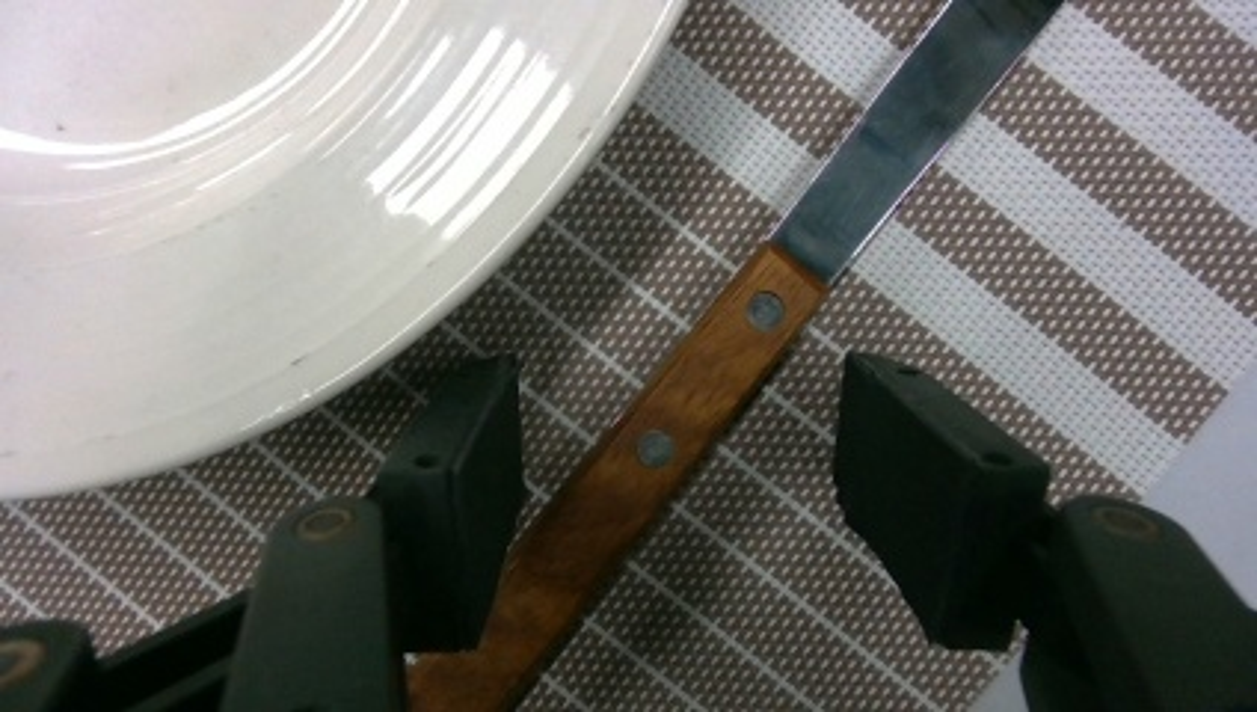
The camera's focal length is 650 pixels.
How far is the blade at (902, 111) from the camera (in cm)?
11.0
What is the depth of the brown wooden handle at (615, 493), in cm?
10.3
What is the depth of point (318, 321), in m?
0.083
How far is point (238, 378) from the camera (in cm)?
8.3
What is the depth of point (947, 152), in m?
0.108
